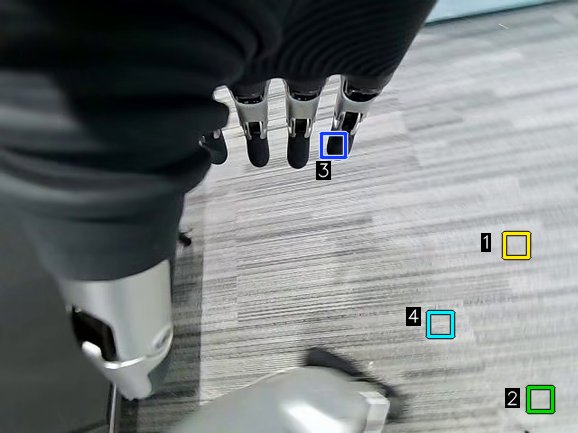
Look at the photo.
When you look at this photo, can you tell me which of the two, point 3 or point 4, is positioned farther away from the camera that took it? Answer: Point 4.
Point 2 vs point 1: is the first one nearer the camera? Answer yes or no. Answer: Yes.
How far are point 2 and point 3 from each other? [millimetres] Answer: 607 mm.
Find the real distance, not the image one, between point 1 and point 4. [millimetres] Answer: 224 mm.
